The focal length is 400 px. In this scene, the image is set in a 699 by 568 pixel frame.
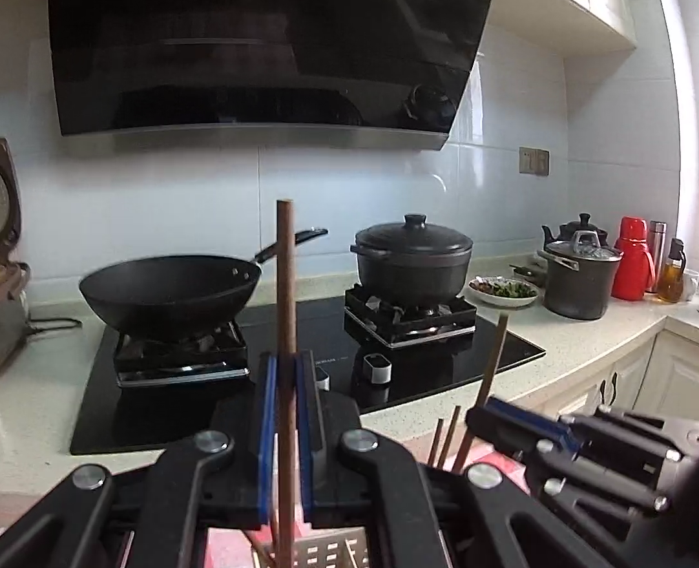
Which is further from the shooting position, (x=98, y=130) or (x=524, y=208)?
(x=524, y=208)

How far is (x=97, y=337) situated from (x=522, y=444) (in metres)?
0.79

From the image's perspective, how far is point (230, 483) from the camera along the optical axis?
2.74 inches

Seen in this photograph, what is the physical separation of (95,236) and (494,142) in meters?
1.20

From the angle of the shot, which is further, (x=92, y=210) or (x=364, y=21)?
(x=92, y=210)

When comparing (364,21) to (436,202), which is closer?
(364,21)

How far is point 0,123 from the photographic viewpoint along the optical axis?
1.940ft

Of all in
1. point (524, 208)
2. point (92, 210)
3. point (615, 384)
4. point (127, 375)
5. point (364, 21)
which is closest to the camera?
point (127, 375)

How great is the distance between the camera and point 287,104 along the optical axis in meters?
0.76

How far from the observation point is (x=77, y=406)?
1.552 feet

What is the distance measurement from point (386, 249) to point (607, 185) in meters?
1.10

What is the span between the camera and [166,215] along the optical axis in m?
0.84

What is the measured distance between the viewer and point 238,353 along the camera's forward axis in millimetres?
610

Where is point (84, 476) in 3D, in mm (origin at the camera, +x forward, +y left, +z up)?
(59, 50, -39)

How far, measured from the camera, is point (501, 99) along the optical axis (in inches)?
45.93

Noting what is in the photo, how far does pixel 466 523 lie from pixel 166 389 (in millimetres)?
578

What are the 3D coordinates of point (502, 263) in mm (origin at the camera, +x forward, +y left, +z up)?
(1259, -512, 61)

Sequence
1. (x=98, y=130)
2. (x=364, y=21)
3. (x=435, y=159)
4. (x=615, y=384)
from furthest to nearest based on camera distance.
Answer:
(x=435, y=159) → (x=615, y=384) → (x=364, y=21) → (x=98, y=130)

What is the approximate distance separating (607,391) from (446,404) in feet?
1.89

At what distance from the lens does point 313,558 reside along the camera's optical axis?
0.28m

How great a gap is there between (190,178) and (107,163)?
0.20 m

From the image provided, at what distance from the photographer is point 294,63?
2.272ft

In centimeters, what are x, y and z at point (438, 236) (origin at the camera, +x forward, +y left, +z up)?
(74.8, -17.2, 8.9)
